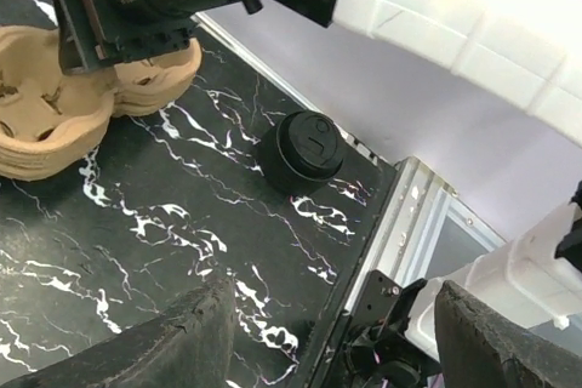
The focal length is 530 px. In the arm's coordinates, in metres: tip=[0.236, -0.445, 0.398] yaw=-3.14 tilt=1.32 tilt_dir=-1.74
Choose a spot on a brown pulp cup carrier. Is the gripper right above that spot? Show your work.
Brown pulp cup carrier: pixel (27, 114)
Going straight down, the gripper lands at: (83, 385)
Gap right in the image ≈ -0.090 m
Gap up in the image ≈ 0.210 m
Image right, in the arm's axes = (cos(yaw), sin(yaw)) = (cos(-3.14), sin(-3.14)) = (-1.000, -0.002)
Image up, in the arm's axes = (-sin(yaw), cos(yaw)) = (0.002, -1.000)
Move = gap right × image right + gap up × image up = -0.090 × (-1.000, -0.002) + 0.210 × (0.002, -1.000) = (0.090, -0.210) m
Goal = tip + move = (0.236, -0.445) + (0.090, -0.210) = (0.326, -0.655) m
Length of the move = √(0.090² + (-0.210)²) = 0.228 m
Lined up (within 0.02 m)? 0.228 ≥ 0.02, so no
